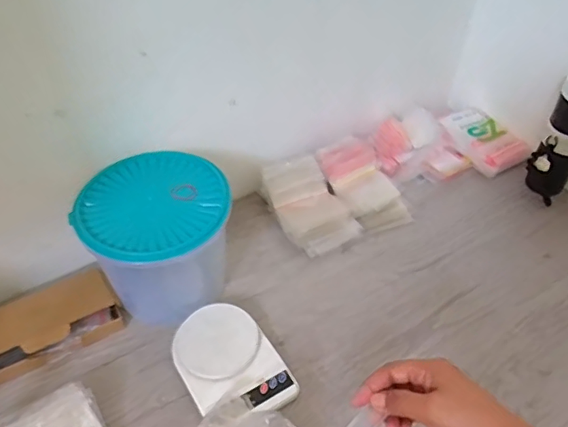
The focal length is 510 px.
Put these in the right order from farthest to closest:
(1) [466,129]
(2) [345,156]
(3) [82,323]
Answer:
(1) [466,129], (2) [345,156], (3) [82,323]

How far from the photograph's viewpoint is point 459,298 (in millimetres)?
814

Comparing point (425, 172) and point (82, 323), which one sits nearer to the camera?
point (82, 323)

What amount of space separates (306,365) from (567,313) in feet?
1.408

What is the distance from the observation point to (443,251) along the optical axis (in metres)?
0.872

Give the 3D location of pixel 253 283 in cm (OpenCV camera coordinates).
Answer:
(-4.9, 11.4, 83.1)

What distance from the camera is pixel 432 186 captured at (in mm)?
982

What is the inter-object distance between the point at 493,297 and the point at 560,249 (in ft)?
0.577

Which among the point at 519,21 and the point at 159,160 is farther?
the point at 519,21

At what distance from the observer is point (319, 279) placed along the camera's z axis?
0.832 m

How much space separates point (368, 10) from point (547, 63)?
13.59 inches

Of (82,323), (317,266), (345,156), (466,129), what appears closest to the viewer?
(82,323)

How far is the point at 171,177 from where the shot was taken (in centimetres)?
72.9

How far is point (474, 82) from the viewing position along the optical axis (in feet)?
3.423

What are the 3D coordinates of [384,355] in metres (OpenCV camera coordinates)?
(0.146, 0.205, 0.743)

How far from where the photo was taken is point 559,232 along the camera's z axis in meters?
0.918

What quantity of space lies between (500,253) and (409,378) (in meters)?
0.517

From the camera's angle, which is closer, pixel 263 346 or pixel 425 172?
pixel 263 346

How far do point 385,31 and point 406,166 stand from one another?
27.2cm

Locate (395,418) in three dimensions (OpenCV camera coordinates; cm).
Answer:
(9.6, 17.7, 44.1)

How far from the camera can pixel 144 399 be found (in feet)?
2.308

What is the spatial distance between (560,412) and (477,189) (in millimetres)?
419

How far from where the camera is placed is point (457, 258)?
33.76 inches
